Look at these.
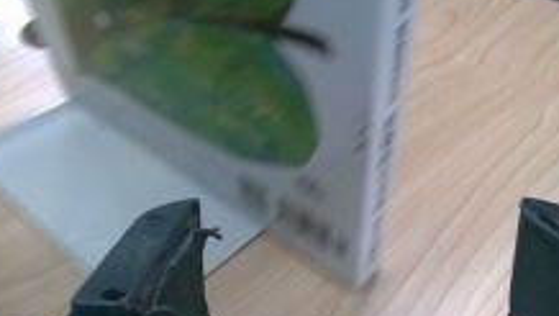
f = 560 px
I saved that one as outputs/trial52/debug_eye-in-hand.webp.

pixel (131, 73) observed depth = 23.2 cm
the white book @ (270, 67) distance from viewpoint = 17.4 cm
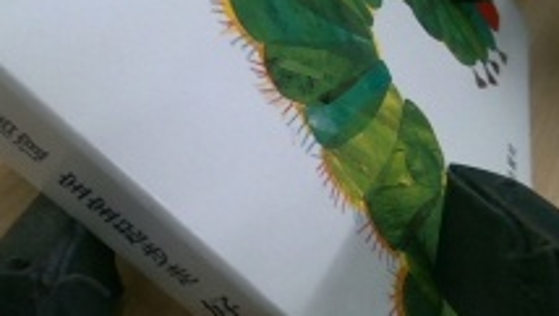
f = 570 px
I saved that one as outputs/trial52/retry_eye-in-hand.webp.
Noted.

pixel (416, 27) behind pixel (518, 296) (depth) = 6.0 cm
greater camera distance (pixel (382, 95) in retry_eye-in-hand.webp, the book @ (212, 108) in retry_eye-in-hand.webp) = Pixel (382, 95) in retry_eye-in-hand.webp
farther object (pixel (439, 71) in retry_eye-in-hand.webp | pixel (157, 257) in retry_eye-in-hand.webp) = Pixel (439, 71) in retry_eye-in-hand.webp
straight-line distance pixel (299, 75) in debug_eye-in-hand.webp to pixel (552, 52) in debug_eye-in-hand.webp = 22.6 cm
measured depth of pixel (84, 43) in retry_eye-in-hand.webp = 6.4 cm
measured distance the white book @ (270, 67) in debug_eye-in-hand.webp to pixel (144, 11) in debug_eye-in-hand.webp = 6.0 cm
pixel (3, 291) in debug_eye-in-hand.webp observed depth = 20.0 cm
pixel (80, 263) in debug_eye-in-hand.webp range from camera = 20.7 cm
